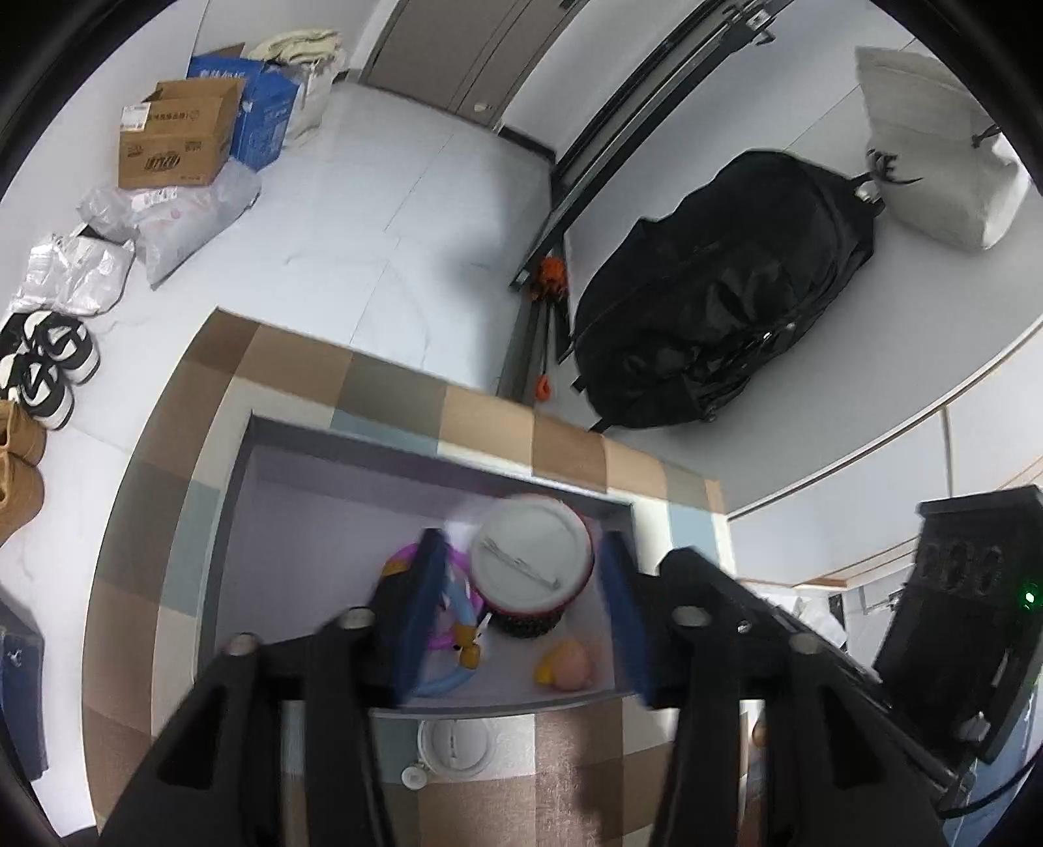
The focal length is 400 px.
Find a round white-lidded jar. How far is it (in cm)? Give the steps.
Position in the image: (532, 564)
Opposite edges: (525, 494), (535, 620)
Size in pixels = sqrt((535 - 525)**2 + (620 - 494)**2) = 126 px
Physical size ~ 4.1 cm
Distance from the camera = focal length * physical size / size in pixels = 400 * 4.1 / 126 = 13.0 cm
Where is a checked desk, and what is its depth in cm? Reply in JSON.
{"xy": [496, 417], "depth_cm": 26.3}
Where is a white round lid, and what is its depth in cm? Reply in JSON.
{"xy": [457, 746], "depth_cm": 15.1}
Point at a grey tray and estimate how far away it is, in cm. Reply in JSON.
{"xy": [225, 522], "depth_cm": 10.8}
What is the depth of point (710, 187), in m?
0.398
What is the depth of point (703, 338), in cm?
40.5
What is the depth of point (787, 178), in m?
0.302
